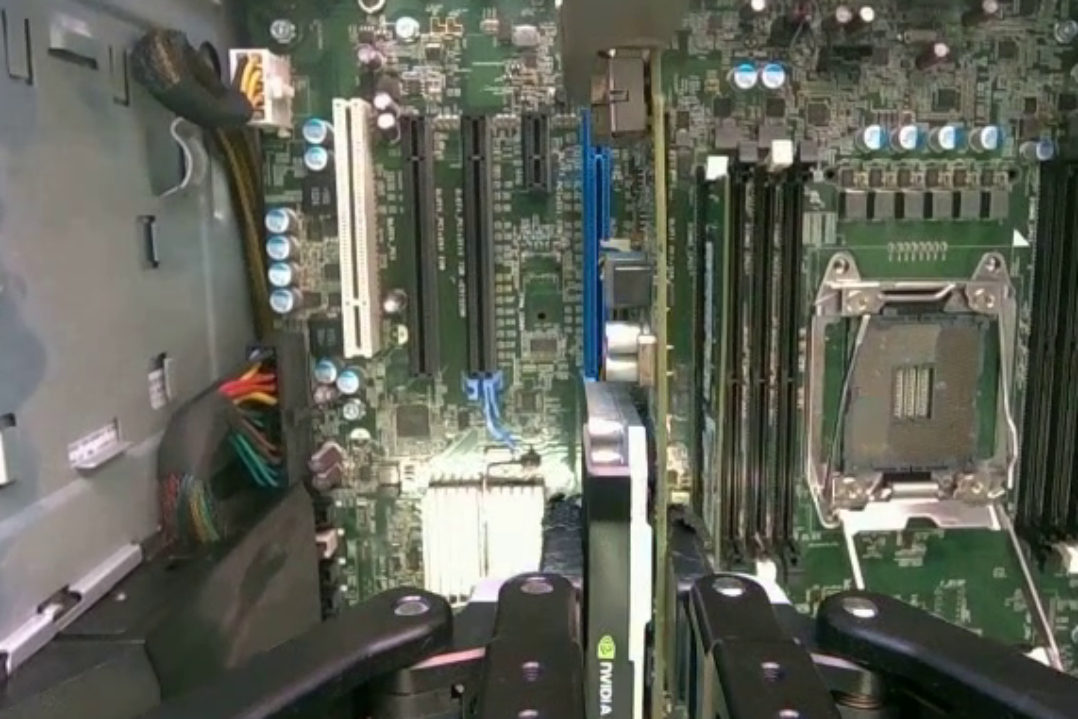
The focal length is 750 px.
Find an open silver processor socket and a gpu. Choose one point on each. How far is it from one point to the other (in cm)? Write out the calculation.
Open silver processor socket: pixel (912, 387), depth ≈ 27.1 cm
Gpu: pixel (618, 480), depth ≈ 13.1 cm
Offset in the image plane ≈ 11.5 cm
Depth offset = 27.1 - 13.1 = 14.0 cm
Total distance = √(offset in the image plane² + depth offset²) = √(11.5² + 14.0²) = 18.1 cm
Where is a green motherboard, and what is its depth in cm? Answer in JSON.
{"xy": [529, 310], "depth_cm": 26.5}
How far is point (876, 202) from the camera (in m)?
0.257
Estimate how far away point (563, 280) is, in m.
0.264
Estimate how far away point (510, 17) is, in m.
0.253
